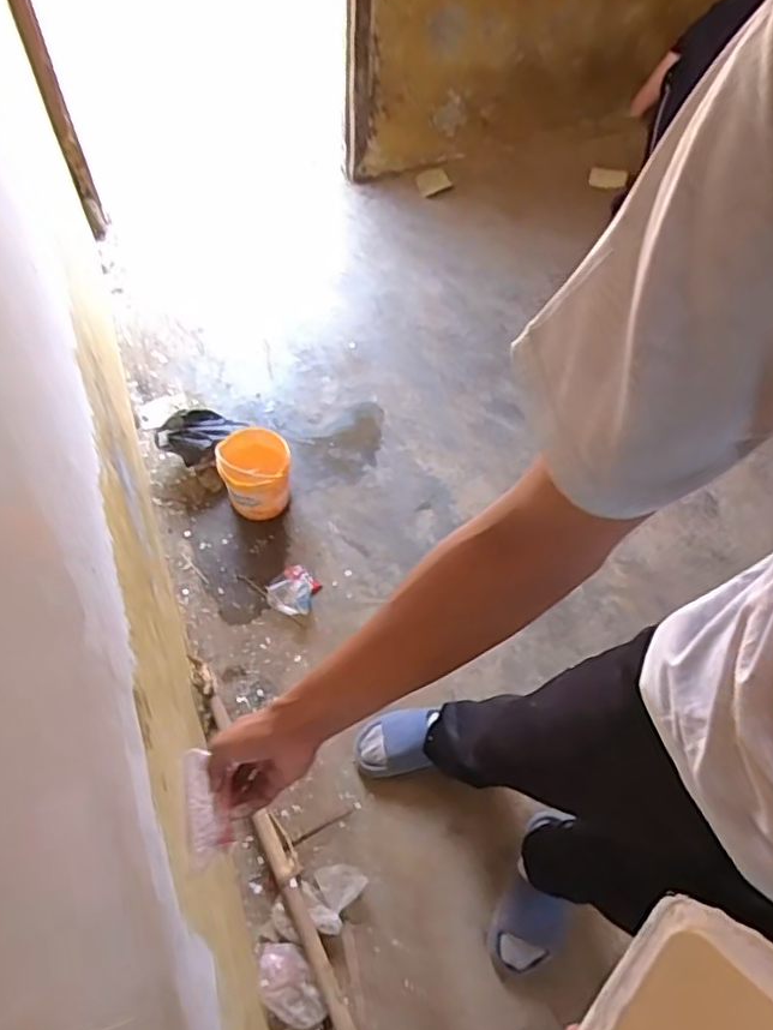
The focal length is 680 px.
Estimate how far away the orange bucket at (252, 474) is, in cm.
157.2
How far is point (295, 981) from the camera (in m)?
1.16
